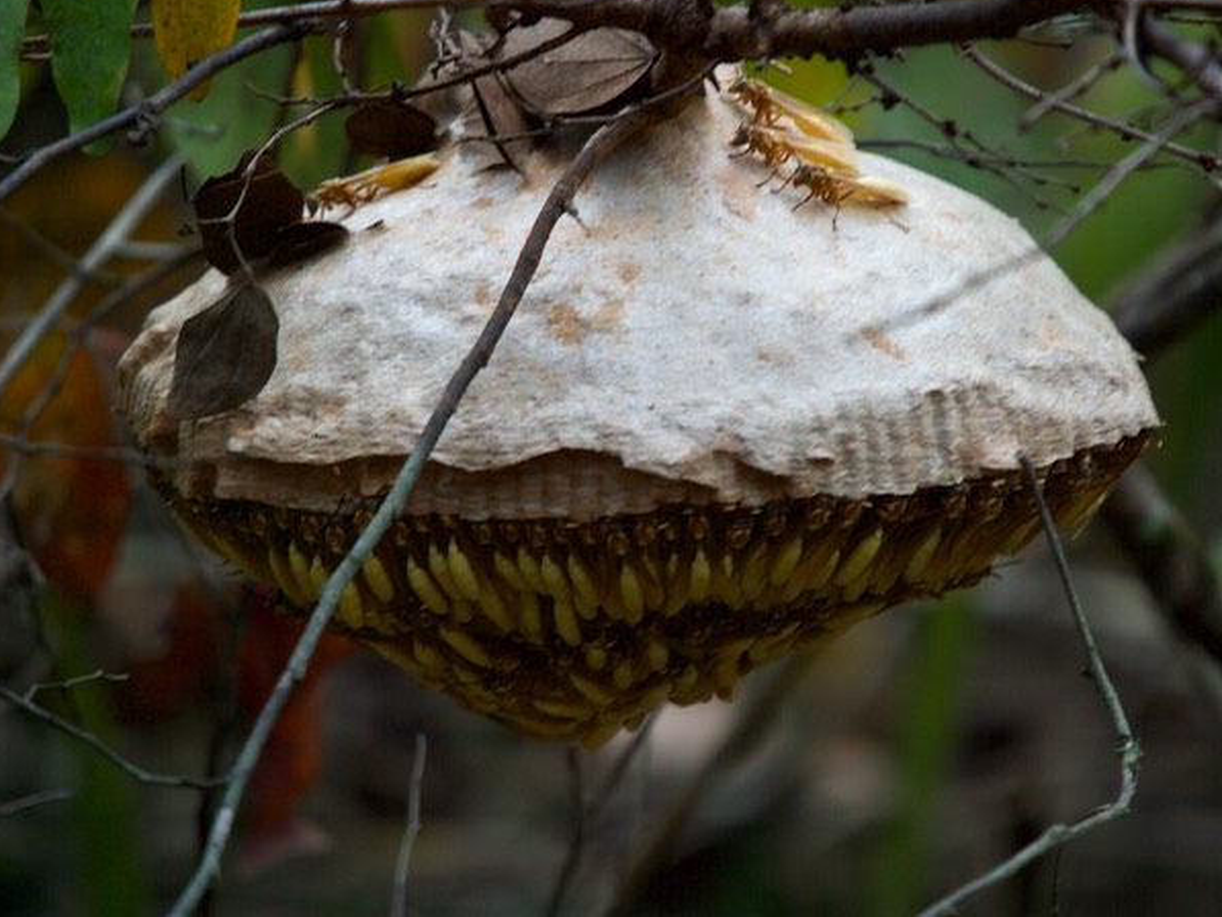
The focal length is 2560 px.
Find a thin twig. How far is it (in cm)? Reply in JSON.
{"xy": [1149, 136], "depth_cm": 36.4}
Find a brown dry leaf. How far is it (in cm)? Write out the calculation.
Pixel: (578, 68)
Endpoints: (504, 74), (651, 64)
Apparent span = sqrt((651 - 504)**2 + (74 - 64)**2) = 147 px
Real span ~ 2.2 cm
Depth = focal length * real span / apparent span = 2560 * 2.2 / 147 = 38.3 cm
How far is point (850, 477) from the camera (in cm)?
35.3
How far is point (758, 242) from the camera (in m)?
0.374
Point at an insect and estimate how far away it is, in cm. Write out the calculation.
Pixel: (793, 148)
Endpoints: (731, 138), (856, 162)
Apparent span = sqrt((856 - 731)**2 + (162 - 138)**2) = 127 px
Real span ~ 1.9 cm
Depth = focal length * real span / apparent span = 2560 * 1.9 / 127 = 38.3 cm
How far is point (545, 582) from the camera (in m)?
0.360
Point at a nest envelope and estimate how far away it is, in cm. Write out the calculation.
Pixel: (645, 424)
Endpoints: (154, 473), (1137, 375)
Apparent span = sqrt((1137 - 154)**2 + (473 - 375)**2) = 988 px
Real span ~ 14.1 cm
Depth = focal length * real span / apparent span = 2560 * 14.1 / 988 = 36.5 cm
